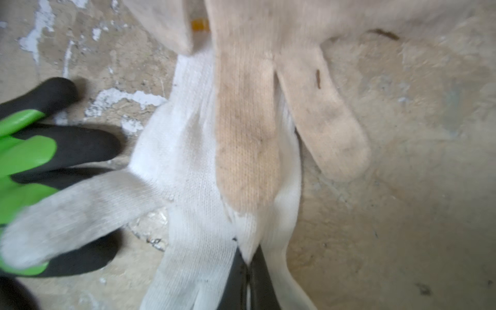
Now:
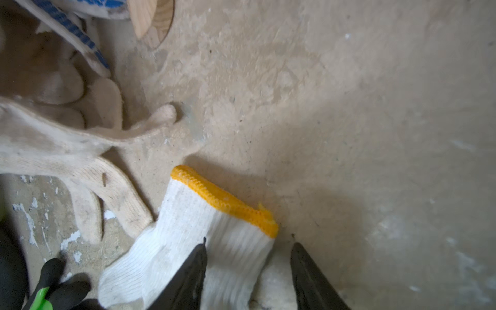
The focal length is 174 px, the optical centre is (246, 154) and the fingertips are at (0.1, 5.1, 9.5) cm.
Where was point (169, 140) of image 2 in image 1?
[408, 101]
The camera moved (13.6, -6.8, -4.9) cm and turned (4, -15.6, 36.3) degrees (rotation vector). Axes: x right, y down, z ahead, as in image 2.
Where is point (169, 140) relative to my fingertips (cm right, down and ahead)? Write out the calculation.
Same point in image 1: (408, 101)
Lens distortion: small
Without the rotation = (408, 101) rotated by (-4, 15.6, -36.3) degrees = (425, -25)
Parallax in x = 425 - 169 = 256 px
Pixels from centre = 425 - 246 = 179 px
Depth = (focal length × move right - pixels from centre × move ahead) / parallax = (174 × 13.6 - 179 × (-4.9)) / 256 = (2366.4 - (-877.1)) / 256 = 3243.5 / 256 = 12.7 cm
Right of the camera = (x - centre x) × depth / focal length = (169 - 246) × 12.7 / 174 = -5.6 cm
Down from the camera = (y - centre y) × depth / focal length = (140 - 154) × 12.7 / 174 = -1.0 cm
Offset = (right, down, depth) - fingertips = (-5.6, -1.0, 12.7) - (0.1, 5.1, 9.5) = (-5.7, -6.1, 3.2) cm
Between the fingers? no
